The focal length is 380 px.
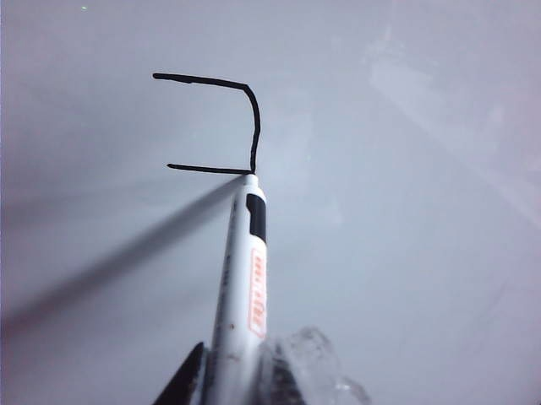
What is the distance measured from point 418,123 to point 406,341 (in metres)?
0.155

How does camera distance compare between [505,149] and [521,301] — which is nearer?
[505,149]

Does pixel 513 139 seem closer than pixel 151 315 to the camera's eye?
Yes

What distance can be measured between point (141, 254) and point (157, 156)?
0.059 meters

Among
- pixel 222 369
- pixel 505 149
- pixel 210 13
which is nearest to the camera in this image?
pixel 222 369

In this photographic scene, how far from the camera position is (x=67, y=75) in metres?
0.170

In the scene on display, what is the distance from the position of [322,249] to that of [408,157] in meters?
0.069

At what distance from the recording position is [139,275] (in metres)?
0.219

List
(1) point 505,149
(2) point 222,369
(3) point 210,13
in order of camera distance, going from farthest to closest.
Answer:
(1) point 505,149, (3) point 210,13, (2) point 222,369

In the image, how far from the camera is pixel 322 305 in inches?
9.55

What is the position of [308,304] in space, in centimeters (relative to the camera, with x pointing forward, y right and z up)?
(24.1, 2.1, -6.5)

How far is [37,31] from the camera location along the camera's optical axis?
0.160 m

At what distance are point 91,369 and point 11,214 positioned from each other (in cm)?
11.1

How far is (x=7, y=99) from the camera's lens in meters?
0.175

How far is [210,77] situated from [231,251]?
0.276ft

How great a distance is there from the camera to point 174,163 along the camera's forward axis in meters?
0.191

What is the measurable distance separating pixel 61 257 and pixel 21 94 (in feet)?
0.282

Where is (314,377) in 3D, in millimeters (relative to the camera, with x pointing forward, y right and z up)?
(85, 9, -39)

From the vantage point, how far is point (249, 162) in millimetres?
191

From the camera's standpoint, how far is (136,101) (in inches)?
6.92

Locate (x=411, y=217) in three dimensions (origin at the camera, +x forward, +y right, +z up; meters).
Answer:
(0.208, 0.074, -0.009)

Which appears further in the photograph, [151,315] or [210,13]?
[151,315]

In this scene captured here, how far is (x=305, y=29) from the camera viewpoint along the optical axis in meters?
0.160
